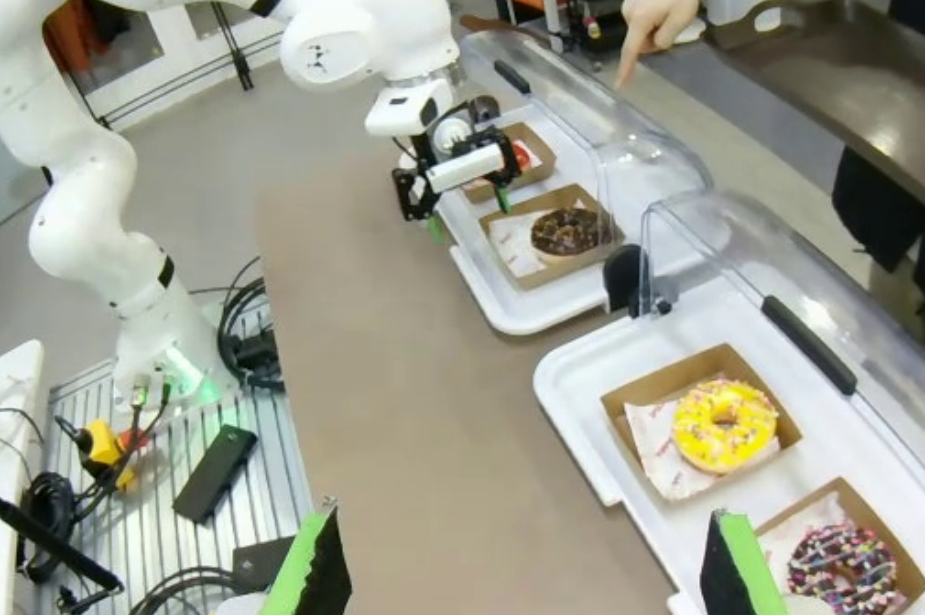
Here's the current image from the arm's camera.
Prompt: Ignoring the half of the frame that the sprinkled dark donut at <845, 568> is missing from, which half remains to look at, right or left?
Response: right

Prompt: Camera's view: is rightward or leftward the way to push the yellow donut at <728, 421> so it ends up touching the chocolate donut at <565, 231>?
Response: leftward

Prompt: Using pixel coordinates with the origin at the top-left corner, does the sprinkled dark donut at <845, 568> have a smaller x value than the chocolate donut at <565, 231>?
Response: no

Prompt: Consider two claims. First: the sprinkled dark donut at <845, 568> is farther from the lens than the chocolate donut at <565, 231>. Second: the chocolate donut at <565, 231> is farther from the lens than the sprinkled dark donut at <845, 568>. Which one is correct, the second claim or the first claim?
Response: the second claim

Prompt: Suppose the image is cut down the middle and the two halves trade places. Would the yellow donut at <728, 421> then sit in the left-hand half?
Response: yes

